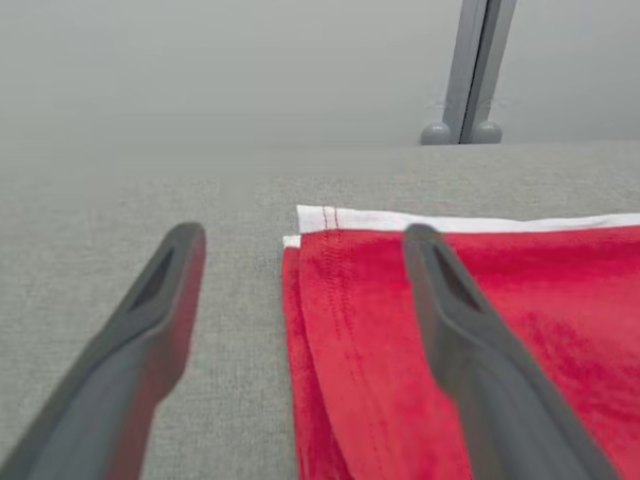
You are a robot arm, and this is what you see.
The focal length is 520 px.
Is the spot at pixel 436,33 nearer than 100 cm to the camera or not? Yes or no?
Yes.

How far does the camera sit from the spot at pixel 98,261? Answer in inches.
10.5 in.

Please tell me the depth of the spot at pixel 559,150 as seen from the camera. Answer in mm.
364 mm.

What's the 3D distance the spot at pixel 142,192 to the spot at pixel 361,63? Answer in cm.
37.8 cm.

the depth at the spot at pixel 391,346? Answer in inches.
8.2 in.

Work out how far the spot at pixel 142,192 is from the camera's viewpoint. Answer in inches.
12.6 in.

